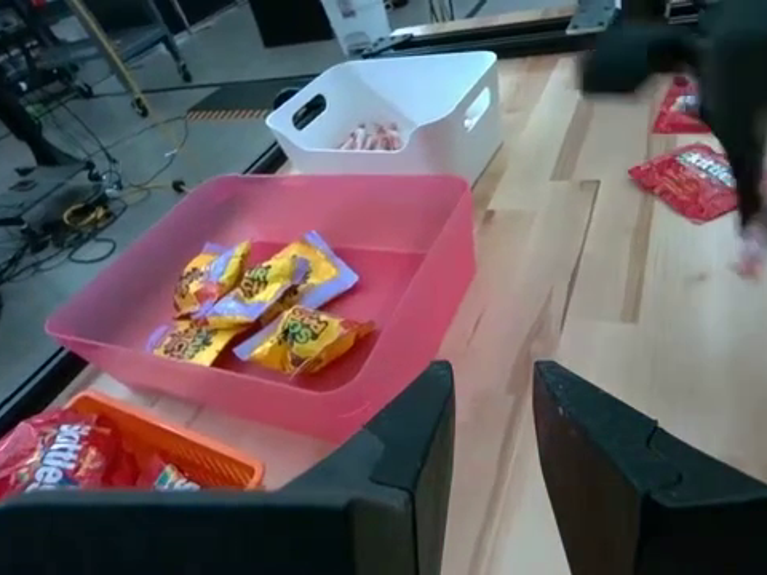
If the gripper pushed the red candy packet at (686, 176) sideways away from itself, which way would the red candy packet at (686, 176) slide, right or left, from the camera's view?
right
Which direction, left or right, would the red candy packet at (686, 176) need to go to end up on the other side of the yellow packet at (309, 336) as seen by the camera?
left
